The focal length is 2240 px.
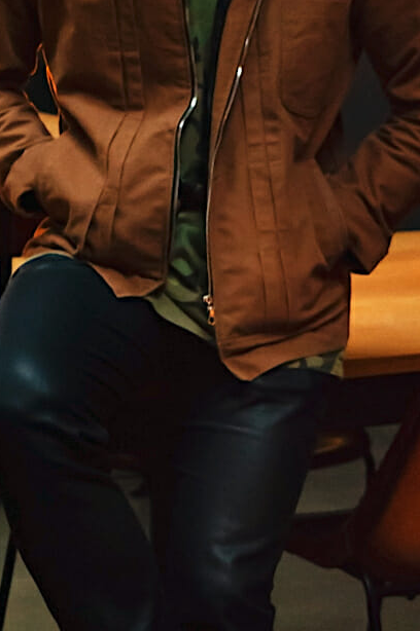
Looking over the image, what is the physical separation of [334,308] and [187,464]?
0.30 m

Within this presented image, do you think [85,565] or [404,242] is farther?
[404,242]

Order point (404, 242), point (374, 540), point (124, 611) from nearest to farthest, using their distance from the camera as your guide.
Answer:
1. point (124, 611)
2. point (374, 540)
3. point (404, 242)

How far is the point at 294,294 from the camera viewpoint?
2858 mm

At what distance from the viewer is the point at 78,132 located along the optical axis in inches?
116

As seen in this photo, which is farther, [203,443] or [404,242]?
[404,242]

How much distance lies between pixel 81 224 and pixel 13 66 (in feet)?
1.04

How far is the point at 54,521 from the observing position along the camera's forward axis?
2.71 metres

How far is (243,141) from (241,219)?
4.0 inches

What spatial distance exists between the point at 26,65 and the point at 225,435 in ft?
2.10

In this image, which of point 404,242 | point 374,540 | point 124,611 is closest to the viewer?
point 124,611

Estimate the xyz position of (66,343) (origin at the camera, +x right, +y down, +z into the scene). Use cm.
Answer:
(-18, 3, 279)

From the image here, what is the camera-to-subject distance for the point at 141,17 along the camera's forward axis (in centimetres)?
289

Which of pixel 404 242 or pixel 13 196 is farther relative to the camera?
pixel 404 242

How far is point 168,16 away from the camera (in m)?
2.88

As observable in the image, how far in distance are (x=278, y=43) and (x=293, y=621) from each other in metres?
1.99

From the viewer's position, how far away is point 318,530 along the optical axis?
344cm

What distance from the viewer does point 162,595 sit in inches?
108

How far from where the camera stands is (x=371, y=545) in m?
3.16

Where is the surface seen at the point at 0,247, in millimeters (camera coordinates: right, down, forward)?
(-292, -96, 3130)

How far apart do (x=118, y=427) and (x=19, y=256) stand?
5.35 feet

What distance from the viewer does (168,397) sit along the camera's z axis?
291 centimetres

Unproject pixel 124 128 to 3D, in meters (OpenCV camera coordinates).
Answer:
(-0.11, -0.24, 2.89)
